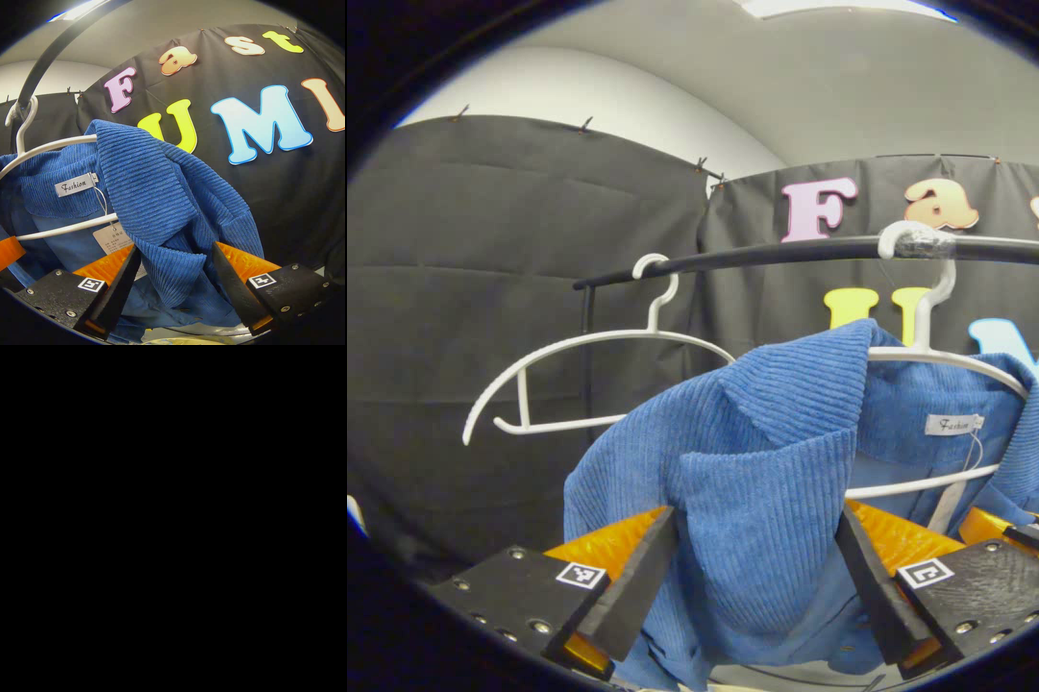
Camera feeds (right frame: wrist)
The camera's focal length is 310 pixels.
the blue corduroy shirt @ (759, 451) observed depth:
5 in
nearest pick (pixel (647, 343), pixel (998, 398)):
pixel (998, 398)
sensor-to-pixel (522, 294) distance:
33 in
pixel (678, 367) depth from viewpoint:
44 in
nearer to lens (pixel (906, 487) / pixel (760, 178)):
pixel (906, 487)
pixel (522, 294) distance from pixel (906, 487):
39 in
